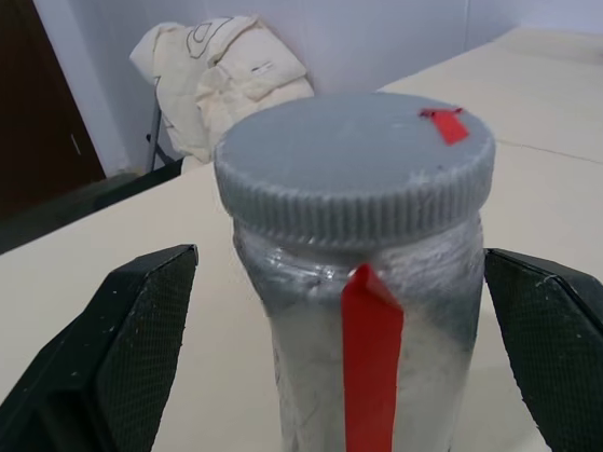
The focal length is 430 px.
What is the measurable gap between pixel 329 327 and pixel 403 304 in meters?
0.012

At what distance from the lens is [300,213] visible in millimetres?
57

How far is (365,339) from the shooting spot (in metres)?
0.067

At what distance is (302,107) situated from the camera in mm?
81

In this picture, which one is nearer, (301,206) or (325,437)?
(301,206)

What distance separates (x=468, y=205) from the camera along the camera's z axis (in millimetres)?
62

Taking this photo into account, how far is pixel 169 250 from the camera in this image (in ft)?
0.314

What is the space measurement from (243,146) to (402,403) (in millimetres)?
57

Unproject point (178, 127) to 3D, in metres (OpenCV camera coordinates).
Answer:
(-0.298, -0.238, 1.043)

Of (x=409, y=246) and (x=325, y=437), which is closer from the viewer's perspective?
(x=409, y=246)

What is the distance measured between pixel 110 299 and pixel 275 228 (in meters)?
0.031

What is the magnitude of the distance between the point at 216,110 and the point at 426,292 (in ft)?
2.904

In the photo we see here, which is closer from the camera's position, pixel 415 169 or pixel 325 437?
pixel 415 169

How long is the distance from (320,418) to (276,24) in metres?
0.998

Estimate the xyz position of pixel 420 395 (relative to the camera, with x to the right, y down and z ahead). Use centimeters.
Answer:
(2.3, 3.3, 8.1)

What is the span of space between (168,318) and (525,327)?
2.72 inches

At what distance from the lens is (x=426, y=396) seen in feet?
0.269

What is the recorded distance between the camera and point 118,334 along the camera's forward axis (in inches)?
2.50

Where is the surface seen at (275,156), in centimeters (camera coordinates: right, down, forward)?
(-0.4, -1.0, 6.5)

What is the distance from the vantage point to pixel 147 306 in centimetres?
7.3

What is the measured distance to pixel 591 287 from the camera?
0.070 meters
